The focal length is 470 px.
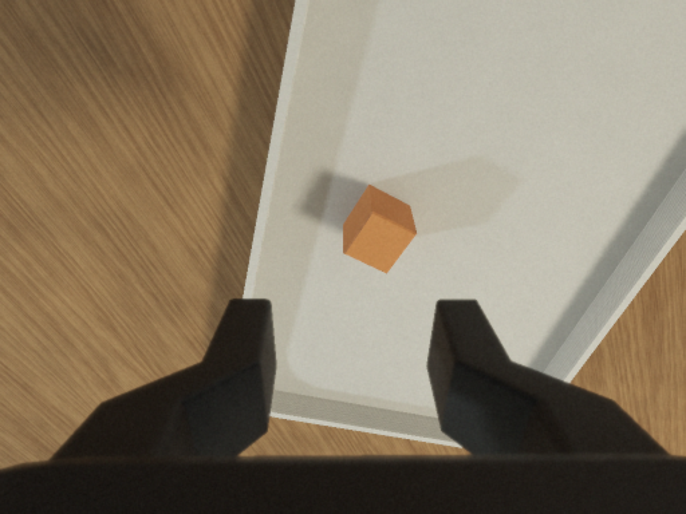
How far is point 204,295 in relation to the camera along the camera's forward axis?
9.95 inches

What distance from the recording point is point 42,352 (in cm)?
27.6

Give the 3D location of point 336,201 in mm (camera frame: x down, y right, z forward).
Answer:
(-26, -3, 219)

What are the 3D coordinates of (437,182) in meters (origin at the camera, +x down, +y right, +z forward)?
(-0.033, 0.042, 0.213)

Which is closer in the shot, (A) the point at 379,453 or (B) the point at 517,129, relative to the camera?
(B) the point at 517,129

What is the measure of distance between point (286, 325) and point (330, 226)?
68 millimetres

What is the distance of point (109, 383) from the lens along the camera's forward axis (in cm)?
29.1

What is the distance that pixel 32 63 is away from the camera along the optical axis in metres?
0.189

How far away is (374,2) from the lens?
17.4 centimetres

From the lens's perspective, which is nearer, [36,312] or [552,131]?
[552,131]

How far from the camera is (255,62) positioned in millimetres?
188

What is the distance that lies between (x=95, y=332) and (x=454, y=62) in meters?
0.233

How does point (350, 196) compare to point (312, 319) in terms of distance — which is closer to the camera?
point (350, 196)

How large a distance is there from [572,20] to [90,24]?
18.2 centimetres

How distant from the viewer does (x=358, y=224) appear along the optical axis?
0.201 m

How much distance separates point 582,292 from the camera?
9.75 inches

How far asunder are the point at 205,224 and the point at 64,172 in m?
0.065
